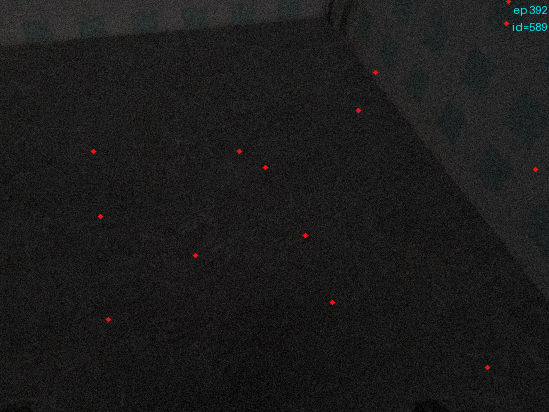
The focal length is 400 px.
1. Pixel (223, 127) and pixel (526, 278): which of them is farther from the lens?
Pixel (223, 127).
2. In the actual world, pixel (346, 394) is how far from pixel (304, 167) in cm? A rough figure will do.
17 centimeters.
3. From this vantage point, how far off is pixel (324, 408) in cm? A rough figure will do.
22 centimeters.
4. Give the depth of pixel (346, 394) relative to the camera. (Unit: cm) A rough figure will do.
22 centimeters.
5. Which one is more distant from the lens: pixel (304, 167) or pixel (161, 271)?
Pixel (304, 167).
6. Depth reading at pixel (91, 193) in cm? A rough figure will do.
28 centimeters.
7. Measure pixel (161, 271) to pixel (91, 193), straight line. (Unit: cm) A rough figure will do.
9 centimeters.
